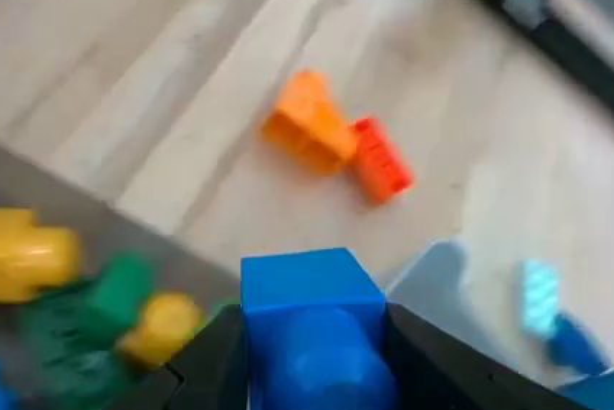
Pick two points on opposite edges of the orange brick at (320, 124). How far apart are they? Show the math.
Real span ≈ 6.3 cm
Endpoints: (279, 98), (355, 147)
Span in pixels = √((355 - 279)² + (147 - 98)²) = 90 px
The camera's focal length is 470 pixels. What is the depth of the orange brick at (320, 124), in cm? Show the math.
Depth = focal length × real span / span in pixels = 470 × 6.3 / 90 = 32.9 cm
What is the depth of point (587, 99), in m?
0.56
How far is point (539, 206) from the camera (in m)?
0.45
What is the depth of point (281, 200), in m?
0.33
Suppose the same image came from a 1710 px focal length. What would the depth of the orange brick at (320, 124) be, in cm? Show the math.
Depth = focal length × real span / span in pixels = 1710 × 6.3 / 90 = 119.7 cm
